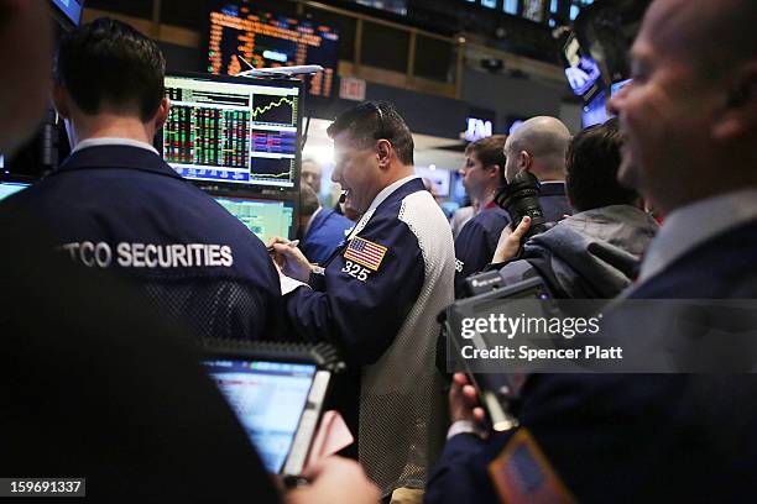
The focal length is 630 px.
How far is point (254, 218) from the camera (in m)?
2.182
